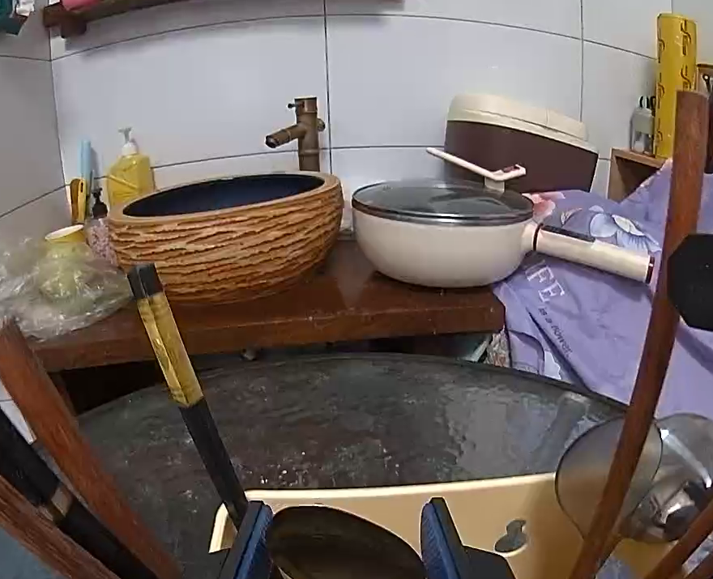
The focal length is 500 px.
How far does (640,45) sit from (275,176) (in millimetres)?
970

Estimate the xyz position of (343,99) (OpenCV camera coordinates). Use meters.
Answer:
(-0.027, -0.407, 1.002)

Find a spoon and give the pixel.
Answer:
[343, 560]

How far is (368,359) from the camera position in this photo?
552mm

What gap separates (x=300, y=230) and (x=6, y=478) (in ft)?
2.101

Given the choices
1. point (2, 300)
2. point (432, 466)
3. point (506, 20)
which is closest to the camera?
point (432, 466)

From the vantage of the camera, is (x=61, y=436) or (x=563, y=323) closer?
(x=61, y=436)

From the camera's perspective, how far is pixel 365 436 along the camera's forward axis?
423 mm

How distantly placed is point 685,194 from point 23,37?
1.086 metres

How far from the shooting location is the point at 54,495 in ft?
0.228

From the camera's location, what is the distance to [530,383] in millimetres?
496

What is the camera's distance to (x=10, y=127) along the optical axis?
0.722 m

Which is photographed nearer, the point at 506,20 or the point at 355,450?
the point at 355,450

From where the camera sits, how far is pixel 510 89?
1034 millimetres

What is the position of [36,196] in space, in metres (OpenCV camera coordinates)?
(-0.626, -0.215, 0.833)

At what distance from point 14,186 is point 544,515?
3.122ft

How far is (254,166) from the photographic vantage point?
1.027 metres

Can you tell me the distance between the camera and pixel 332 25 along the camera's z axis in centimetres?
94.2
